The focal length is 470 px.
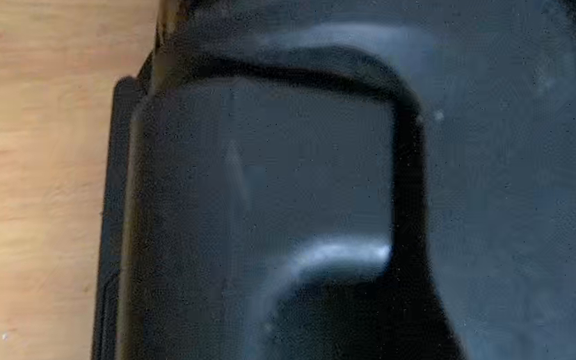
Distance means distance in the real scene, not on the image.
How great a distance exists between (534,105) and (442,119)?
0.01 meters

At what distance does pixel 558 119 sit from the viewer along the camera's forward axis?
0.281ft

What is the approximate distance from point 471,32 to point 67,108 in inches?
9.71

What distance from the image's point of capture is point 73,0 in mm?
285

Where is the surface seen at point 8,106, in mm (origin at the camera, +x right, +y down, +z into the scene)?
(-169, -44, 261)

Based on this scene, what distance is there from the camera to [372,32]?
79 mm

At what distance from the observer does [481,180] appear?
3.23 inches

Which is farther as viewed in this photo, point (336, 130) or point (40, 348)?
point (40, 348)

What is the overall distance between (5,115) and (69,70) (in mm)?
47

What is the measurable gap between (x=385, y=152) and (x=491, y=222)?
0.062ft

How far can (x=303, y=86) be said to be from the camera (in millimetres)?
76

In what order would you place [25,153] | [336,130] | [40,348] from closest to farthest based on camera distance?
[336,130]
[40,348]
[25,153]

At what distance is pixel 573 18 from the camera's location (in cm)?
9.1

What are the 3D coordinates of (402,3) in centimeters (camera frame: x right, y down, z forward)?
(1.5, -2.4, 8.0)

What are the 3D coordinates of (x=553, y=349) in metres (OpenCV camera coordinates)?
(0.038, 0.025, 0.081)

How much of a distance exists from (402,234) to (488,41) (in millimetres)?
30

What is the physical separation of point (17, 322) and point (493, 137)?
0.25 meters

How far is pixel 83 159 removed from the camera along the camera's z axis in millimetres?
266

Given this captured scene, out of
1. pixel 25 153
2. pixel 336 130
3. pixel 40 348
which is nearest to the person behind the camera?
pixel 336 130

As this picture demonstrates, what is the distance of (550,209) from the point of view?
0.273 feet

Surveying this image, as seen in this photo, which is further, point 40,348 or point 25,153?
point 25,153

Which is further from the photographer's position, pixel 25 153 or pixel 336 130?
pixel 25 153

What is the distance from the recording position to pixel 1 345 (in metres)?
0.23
